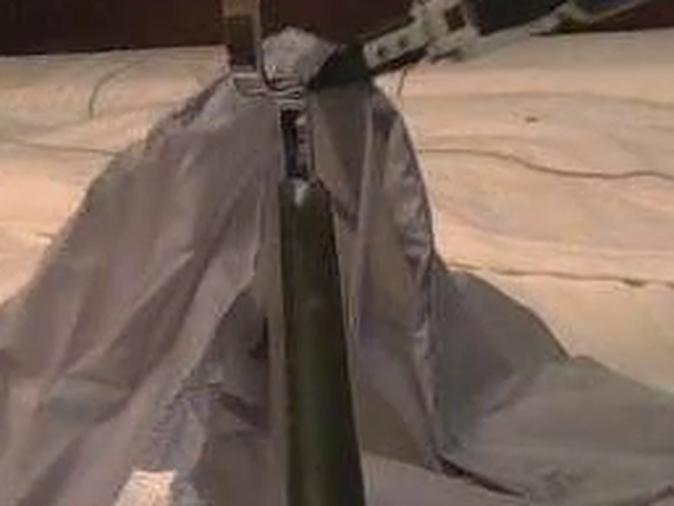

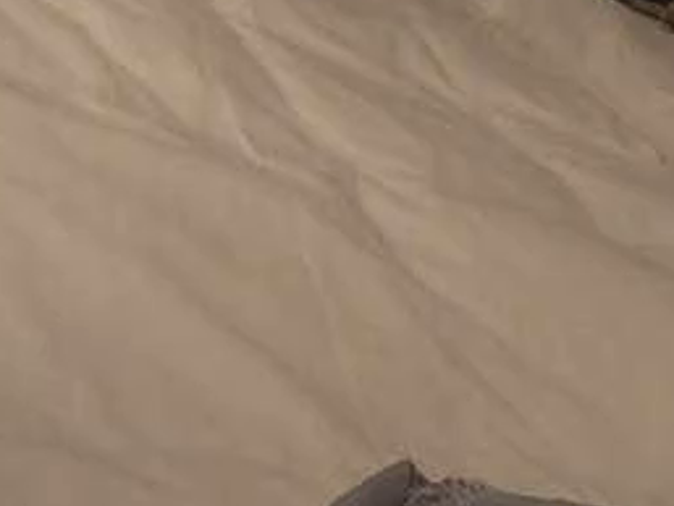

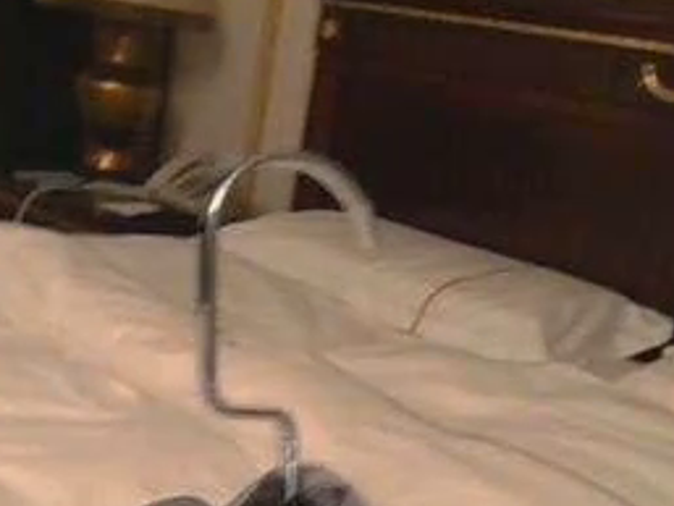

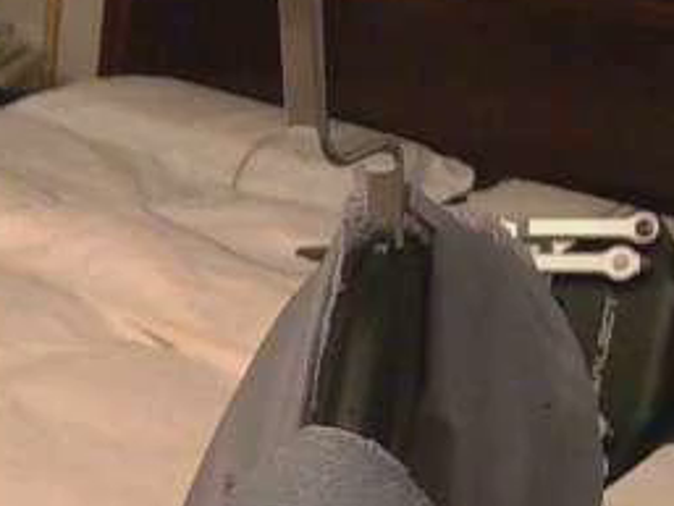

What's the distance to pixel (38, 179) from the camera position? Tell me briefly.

I'd estimate 1.40 m.

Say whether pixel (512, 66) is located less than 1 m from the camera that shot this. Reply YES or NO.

NO

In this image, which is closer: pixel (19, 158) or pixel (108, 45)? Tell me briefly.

Pixel (19, 158), by the look of it.

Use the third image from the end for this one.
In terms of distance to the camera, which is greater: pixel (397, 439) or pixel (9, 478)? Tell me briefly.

pixel (397, 439)

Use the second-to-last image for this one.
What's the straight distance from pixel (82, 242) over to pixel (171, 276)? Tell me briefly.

Approximately 0.17 m.

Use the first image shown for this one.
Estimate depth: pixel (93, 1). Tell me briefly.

Looks like 2.23 m.

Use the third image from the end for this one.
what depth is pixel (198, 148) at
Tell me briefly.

I'd estimate 0.62 m.

